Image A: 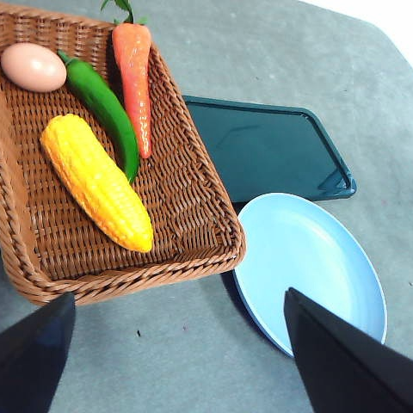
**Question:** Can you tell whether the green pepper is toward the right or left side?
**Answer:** left

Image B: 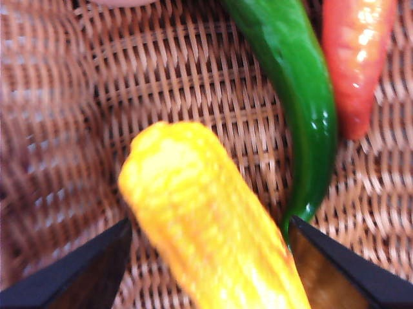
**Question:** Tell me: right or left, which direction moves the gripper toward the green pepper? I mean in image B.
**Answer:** right

